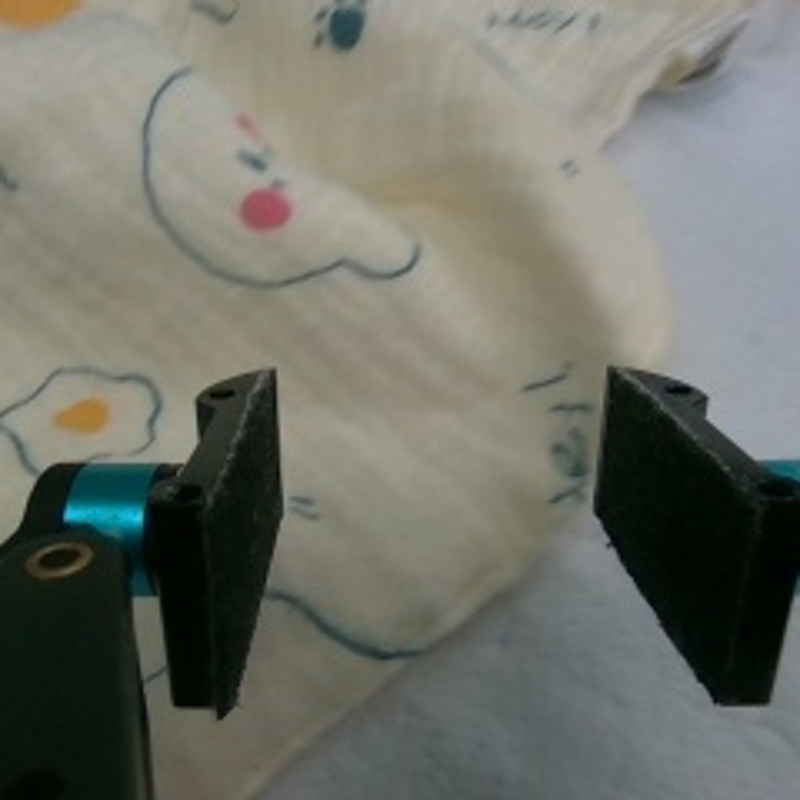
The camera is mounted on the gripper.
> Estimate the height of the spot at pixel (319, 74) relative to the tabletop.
20 mm.
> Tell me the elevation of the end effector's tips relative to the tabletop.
17 mm.
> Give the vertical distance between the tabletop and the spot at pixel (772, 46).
0 mm.
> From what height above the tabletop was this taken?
114 mm.
